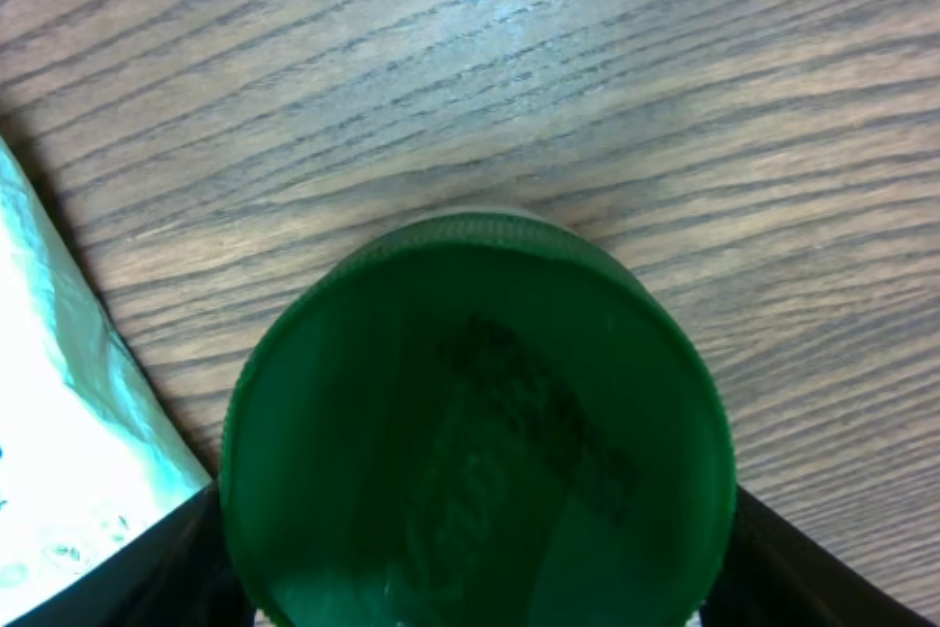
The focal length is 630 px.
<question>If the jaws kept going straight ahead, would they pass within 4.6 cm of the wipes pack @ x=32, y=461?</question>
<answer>no</answer>
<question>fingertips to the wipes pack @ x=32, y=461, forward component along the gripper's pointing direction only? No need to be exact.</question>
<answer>4 cm</answer>
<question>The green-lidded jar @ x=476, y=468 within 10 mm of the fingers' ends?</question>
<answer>no</answer>
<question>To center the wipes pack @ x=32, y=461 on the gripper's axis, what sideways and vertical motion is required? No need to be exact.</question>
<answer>11 cm to the left, 3 cm down</answer>
